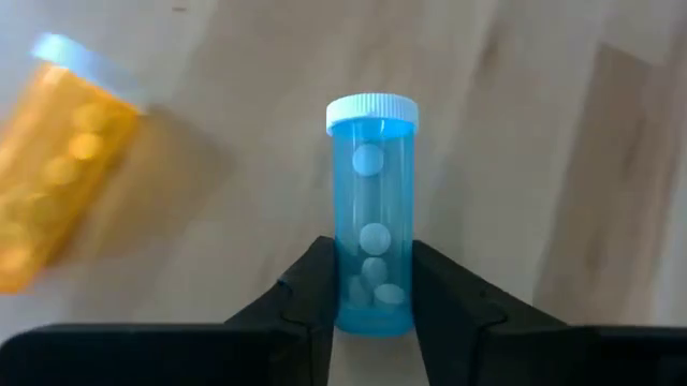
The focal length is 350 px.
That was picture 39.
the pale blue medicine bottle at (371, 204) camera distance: 8.9 centimetres
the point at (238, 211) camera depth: 10.3 centimetres
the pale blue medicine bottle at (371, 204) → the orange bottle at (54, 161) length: 8.5 centimetres
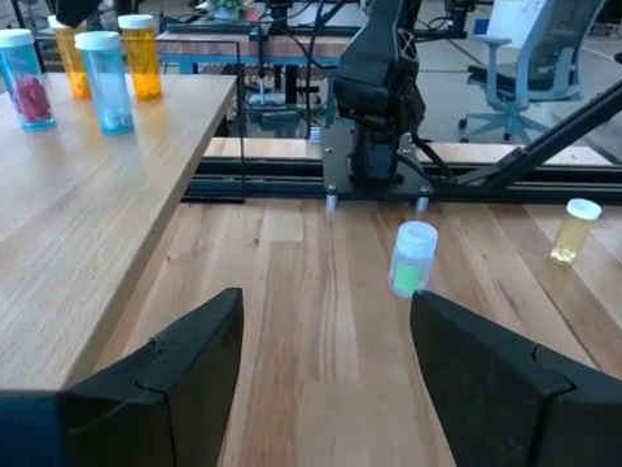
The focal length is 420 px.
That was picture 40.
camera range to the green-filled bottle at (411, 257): 34.4 centimetres
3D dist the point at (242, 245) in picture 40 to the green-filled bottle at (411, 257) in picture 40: 16.9 centimetres
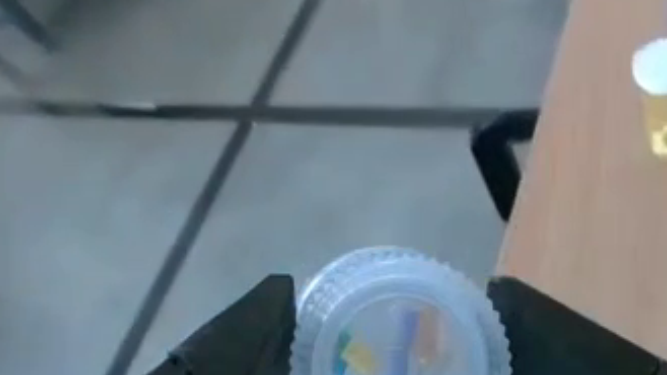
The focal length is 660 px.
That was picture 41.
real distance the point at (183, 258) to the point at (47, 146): 103.5 centimetres
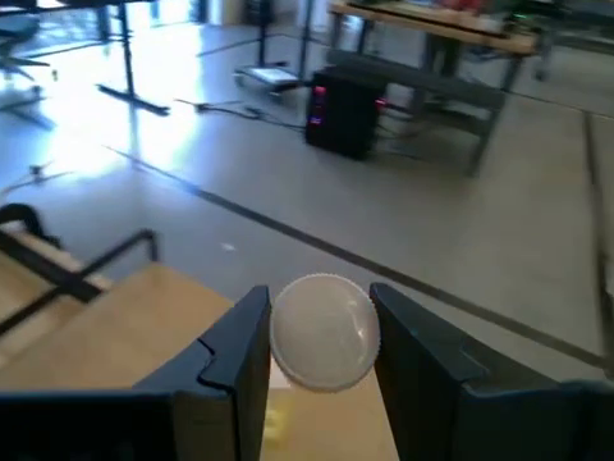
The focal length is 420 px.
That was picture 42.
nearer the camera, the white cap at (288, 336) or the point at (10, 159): The white cap at (288, 336)
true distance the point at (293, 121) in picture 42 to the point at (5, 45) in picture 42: 226.1 centimetres
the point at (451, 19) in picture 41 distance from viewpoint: 194.4 centimetres
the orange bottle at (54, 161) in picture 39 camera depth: 9.1 centimetres
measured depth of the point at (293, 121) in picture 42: 325.7 centimetres
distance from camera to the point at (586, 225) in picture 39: 11.9 centimetres
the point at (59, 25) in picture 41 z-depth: 311.8 centimetres
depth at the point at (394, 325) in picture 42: 8.4 centimetres
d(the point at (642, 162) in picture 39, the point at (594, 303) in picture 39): 5.5 centimetres
